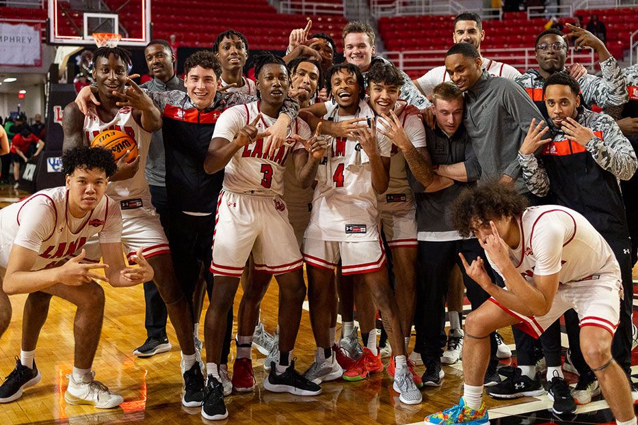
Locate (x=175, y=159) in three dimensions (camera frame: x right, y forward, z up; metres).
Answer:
(-0.90, 5.05, 0.33)

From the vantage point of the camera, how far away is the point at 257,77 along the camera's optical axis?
4.78 metres

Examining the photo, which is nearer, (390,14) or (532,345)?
(532,345)

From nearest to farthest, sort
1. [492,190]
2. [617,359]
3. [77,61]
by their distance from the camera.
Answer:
[492,190]
[617,359]
[77,61]

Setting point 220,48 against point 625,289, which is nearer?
point 625,289

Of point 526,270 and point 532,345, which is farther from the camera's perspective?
point 532,345

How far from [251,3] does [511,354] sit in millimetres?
20092

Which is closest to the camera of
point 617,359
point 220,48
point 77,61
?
point 617,359

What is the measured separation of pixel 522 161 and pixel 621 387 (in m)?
1.41

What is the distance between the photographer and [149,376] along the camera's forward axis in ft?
17.2

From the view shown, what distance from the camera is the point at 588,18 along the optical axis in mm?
21694

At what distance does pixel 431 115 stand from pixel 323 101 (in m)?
0.81

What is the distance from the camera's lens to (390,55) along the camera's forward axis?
2235 centimetres

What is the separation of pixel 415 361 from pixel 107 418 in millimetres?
2020

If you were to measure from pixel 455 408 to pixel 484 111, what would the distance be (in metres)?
1.72

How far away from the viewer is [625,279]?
15.0 ft

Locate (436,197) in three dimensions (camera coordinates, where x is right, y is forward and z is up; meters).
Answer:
(0.72, 4.92, 0.09)

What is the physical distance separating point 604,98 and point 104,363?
12.2 ft

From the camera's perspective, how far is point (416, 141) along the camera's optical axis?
481 cm

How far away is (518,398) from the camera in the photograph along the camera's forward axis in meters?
4.62

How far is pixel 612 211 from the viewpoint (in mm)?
4424

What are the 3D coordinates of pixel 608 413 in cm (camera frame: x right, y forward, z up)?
(158, 434, -110)

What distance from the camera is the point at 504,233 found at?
367 centimetres
